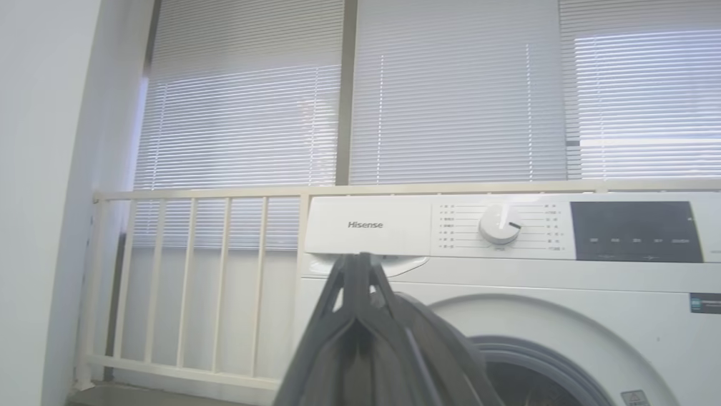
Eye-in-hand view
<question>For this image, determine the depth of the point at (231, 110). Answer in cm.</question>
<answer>Around 150.4 centimetres</answer>
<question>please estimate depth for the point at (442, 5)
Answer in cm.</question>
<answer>Around 133.2 centimetres</answer>
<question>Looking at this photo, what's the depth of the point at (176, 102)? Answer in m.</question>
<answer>Around 1.585 metres</answer>
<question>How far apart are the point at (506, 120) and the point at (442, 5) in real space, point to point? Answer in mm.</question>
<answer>Around 518 millimetres</answer>
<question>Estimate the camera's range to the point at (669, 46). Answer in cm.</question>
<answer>Around 112.1 centimetres</answer>
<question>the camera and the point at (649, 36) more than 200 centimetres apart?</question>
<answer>No</answer>
